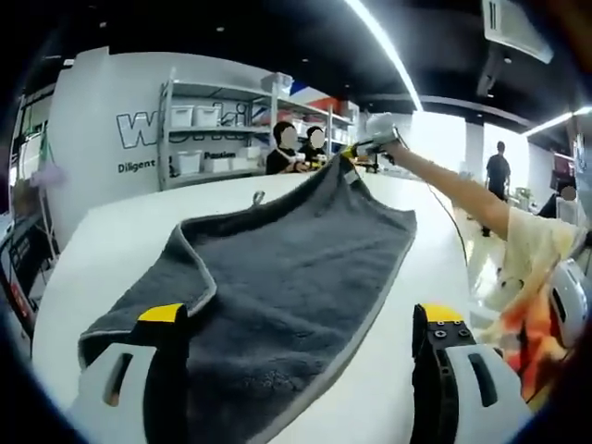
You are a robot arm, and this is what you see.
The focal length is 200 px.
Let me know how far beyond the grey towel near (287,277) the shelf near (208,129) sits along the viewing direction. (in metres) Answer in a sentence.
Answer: Seen from the camera, the shelf near (208,129) lies further off than the grey towel near (287,277) by about 1.62m.
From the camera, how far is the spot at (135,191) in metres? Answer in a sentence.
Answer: Relative to the camera, the spot at (135,191) sits at a depth of 1.81m.
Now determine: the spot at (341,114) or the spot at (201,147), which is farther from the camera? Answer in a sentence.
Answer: Between the spot at (341,114) and the spot at (201,147), the one lying at greater depth is the spot at (341,114).
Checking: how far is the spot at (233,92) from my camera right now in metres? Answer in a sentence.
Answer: In camera coordinates, the spot at (233,92) has a depth of 2.09m.
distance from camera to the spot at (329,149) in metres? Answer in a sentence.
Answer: The estimated depth of the spot at (329,149) from the camera is 3.60m.
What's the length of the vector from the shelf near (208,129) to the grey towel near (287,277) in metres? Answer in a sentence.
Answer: Measured point to point, the shelf near (208,129) and the grey towel near (287,277) are 2.20m apart.
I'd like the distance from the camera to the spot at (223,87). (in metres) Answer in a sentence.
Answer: The distance from the camera to the spot at (223,87) is 1.84m.
